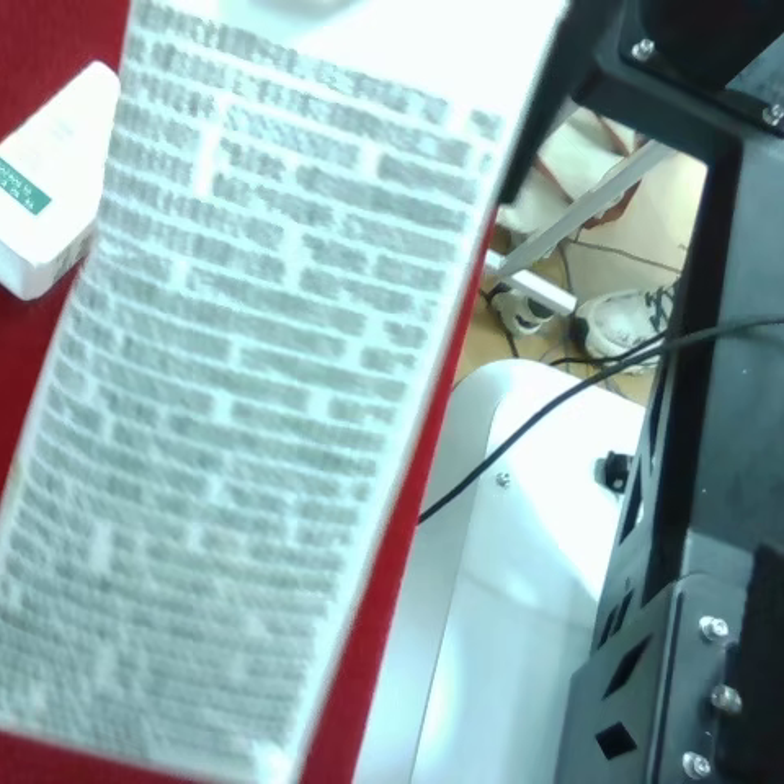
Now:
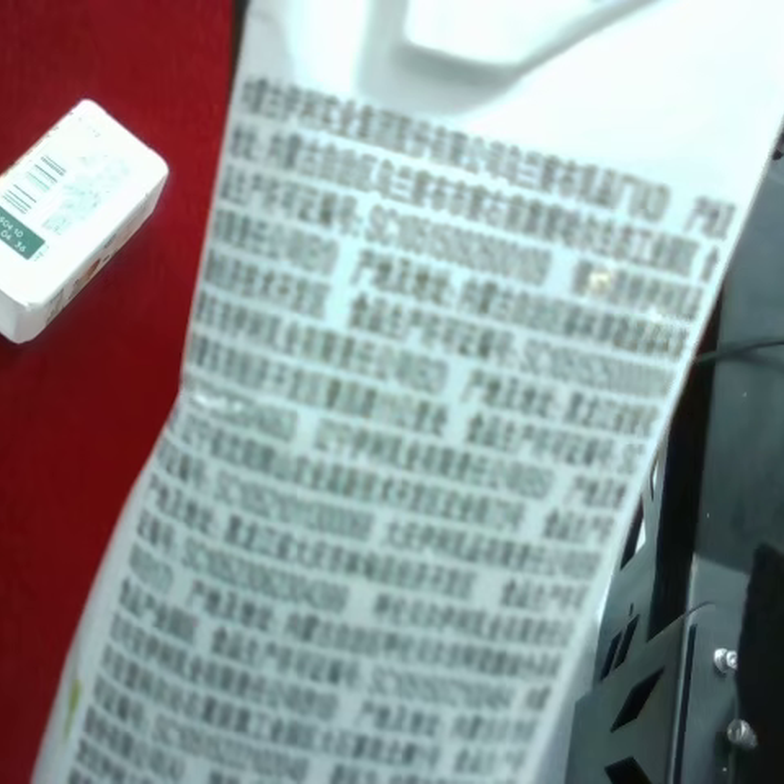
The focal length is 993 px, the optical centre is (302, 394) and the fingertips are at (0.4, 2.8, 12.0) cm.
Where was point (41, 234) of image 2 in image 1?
[48, 192]
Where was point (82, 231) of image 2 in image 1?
[87, 190]
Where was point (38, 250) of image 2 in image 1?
[45, 208]
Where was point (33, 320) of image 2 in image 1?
[40, 278]
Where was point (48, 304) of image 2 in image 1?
[54, 262]
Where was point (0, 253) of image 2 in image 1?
[8, 209]
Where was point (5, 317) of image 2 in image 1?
[13, 273]
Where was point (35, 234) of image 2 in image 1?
[42, 192]
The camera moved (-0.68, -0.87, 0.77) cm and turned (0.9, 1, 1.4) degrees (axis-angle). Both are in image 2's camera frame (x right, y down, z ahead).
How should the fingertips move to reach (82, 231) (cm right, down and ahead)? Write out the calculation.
In image 1: (87, 190)
Lens distortion: small
Corrected for the turn = (87, 190) rotated by (-0.9, -1, -1.4) degrees = (65, 211)
Shift in y = 211 - 231 = -20 px
Pixels from centre = 211 - 394 = -183 px
Depth = (focal length * move down - pixels from centre * move ahead) / shift = (993 * (-0.87) - (-183) * 0.77) / (-20) = (-863.91 - (-140.91)) / (-20) = -723 / (-20) = 36.1 cm
Right of the camera = (x - centre x) * depth / focal length = (82 - 302) * 36.1 / 993 = -8.0 cm
Down from the camera = (y - centre y) * depth / focal length = (231 - 394) * 36.1 / 993 = -5.9 cm
Offset = (right, down, depth) - fingertips = (-8.0, -5.9, 36.1) - (0.4, 2.8, 12.0) = (-8.4, -8.7, 24.1) cm
Between the fingers? no
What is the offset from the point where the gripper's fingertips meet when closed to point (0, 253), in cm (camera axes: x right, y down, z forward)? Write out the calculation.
In image 1: (8, 209)
Lens distortion: small
Corrected for the turn = (8, 209) rotated by (-0.9, -1, -1.4) degrees = (-14, 232)
Shift in y = 232 - 253 = -21 px
Pixels from centre = 232 - 394 = -162 px
Depth = (focal length * move down - pixels from centre * move ahead) / shift = (993 * (-0.87) - (-162) * 0.77) / (-21) = (-863.91 - (-124.74)) / (-21) = -739.17 / (-21) = 35.2 cm
Right of the camera = (x - centre x) * depth / focal length = (0 - 302) * 35.2 / 993 = -10.7 cm
Down from the camera = (y - centre y) * depth / focal length = (253 - 394) * 35.2 / 993 = -5.0 cm
Offset = (right, down, depth) - fingertips = (-10.7, -5.0, 35.2) - (0.4, 2.8, 12.0) = (-11.1, -7.8, 23.2) cm
Between the fingers? no
